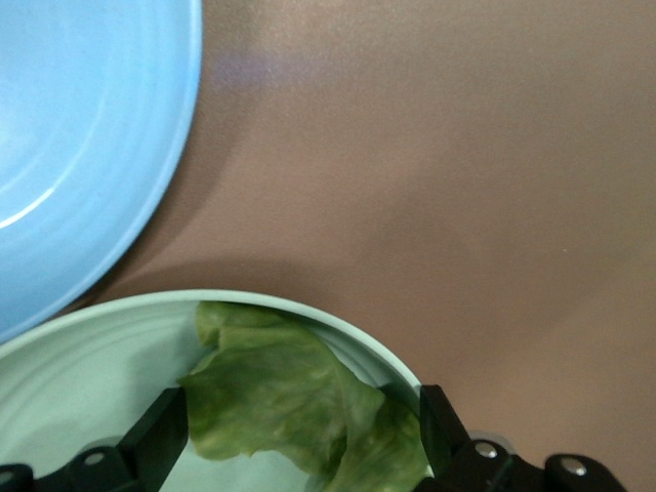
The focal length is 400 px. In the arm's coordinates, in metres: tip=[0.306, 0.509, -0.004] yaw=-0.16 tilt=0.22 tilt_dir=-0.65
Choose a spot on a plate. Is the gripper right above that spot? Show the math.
Plate: at (73, 380)
Where the gripper would land: (304, 392)
Error right in the picture ≈ -0.082 m
Error up in the picture ≈ 0.019 m
Picture right, in the arm's axes = (cos(yaw), sin(yaw)) = (cos(-0.16), sin(-0.16)) = (0.987, -0.159)
Picture up, in the arm's axes = (-sin(yaw), cos(yaw)) = (0.159, 0.987)
Move = error right · picture right + error up · picture up = -0.082 · (0.987, -0.159) + 0.019 · (0.159, 0.987) = (-0.078, 0.032) m
Goal = tip + move = (0.306, 0.509) + (-0.078, 0.032) = (0.228, 0.541) m
Distance to move = √((-0.078)² + 0.032²) = 0.084 m
Lined up (within 0.02 m)? 0.084 ≥ 0.02, so no
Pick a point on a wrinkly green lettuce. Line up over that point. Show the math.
Wrinkly green lettuce: at (277, 396)
Where the gripper would land: (304, 392)
Error right in the picture ≈ -0.012 m
Error up in the picture ≈ 0.014 m
Picture right, in the arm's axes = (cos(yaw), sin(yaw)) = (cos(-0.16), sin(-0.16)) = (0.987, -0.159)
Picture up, in the arm's axes = (-sin(yaw), cos(yaw)) = (0.159, 0.987)
Move = error right · picture right + error up · picture up = -0.012 · (0.987, -0.159) + 0.014 · (0.159, 0.987) = (-0.010, 0.016) m
Goal = tip + move = (0.306, 0.509) + (-0.010, 0.016) = (0.296, 0.525) m
Distance to move = √((-0.010)² + 0.016²) = 0.019 m
Lined up before the move (within 0.02 m)? 0.019 < 0.02, so yes
